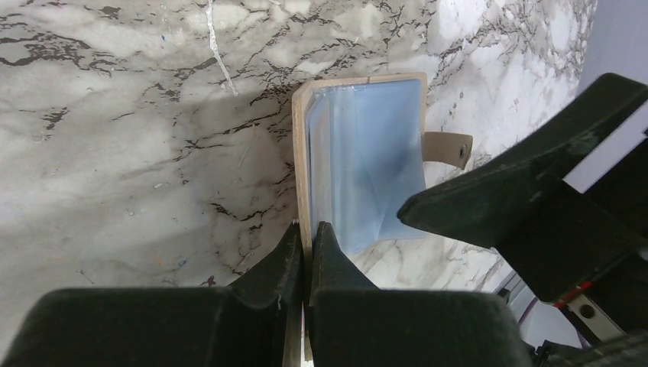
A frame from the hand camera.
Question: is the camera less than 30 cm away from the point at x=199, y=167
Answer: Yes

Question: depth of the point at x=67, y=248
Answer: 10.7 cm, roughly.

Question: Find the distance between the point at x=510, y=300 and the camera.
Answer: Looks like 49.6 cm.

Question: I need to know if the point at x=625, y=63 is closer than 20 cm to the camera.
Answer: No

